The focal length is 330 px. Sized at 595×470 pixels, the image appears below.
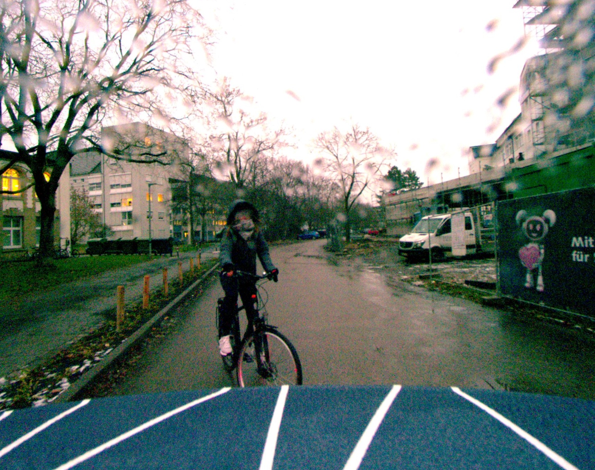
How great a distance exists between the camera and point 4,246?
74.1ft

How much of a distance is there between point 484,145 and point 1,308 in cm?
8955

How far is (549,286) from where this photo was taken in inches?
209

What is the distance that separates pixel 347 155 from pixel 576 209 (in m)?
23.2

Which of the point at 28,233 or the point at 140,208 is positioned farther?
the point at 140,208

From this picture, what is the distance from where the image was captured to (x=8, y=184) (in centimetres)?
2693

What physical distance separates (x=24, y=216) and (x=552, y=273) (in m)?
29.7

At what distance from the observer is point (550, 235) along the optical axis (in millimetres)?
5370

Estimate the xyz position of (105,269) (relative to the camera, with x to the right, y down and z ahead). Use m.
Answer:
(-8.25, 1.47, 13.96)

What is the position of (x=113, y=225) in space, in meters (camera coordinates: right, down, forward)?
(-30.41, -1.65, 53.57)

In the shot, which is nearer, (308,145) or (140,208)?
(308,145)

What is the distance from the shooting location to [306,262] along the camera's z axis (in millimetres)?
17511

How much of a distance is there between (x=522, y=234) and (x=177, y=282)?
8.84 m

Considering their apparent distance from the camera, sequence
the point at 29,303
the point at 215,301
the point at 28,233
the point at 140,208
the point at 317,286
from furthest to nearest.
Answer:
1. the point at 140,208
2. the point at 28,233
3. the point at 317,286
4. the point at 29,303
5. the point at 215,301

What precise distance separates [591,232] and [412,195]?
37197 mm

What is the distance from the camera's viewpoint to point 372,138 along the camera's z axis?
1174 inches

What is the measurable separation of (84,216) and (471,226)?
45.0m

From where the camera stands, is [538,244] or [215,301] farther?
[538,244]

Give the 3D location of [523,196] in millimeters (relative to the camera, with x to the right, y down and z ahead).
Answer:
(5045, -881, 7604)

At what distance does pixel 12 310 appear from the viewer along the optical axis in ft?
23.1

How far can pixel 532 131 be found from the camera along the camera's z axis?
4052cm

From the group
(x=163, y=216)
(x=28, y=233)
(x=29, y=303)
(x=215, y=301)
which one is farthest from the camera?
(x=163, y=216)

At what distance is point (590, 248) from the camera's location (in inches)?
186
